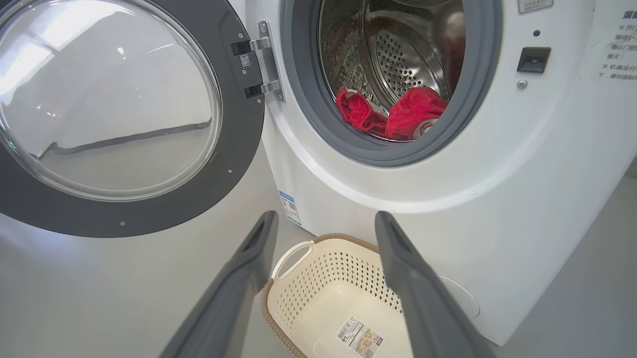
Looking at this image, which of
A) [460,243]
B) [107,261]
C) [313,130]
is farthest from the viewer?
[107,261]

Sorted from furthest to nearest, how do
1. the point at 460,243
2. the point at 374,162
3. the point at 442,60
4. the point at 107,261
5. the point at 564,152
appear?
the point at 107,261
the point at 442,60
the point at 374,162
the point at 460,243
the point at 564,152

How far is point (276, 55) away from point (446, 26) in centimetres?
36.8

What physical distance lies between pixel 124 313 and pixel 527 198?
0.754m

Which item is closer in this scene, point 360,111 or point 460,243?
point 460,243

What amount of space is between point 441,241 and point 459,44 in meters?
0.427

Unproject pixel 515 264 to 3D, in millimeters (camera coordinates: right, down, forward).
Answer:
(242, 105, 290)

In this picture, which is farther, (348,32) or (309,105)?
(348,32)

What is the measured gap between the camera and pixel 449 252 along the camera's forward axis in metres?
0.354

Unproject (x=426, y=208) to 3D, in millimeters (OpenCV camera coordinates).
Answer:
(158, 43, 352)

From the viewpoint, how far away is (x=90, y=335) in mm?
483

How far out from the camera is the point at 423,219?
0.358 m

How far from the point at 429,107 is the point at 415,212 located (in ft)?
0.553

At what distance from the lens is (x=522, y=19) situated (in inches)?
7.79

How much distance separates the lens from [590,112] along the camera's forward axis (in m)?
0.182

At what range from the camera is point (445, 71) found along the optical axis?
1.858ft

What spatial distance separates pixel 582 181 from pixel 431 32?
464mm

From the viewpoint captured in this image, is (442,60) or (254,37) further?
(442,60)

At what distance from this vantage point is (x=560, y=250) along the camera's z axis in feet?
0.806

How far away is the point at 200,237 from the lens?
2.361 feet

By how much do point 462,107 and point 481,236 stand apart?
16.5cm

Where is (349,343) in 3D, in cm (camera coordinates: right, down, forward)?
(5.9, 29.3, 43.0)

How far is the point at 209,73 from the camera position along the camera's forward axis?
0.390m
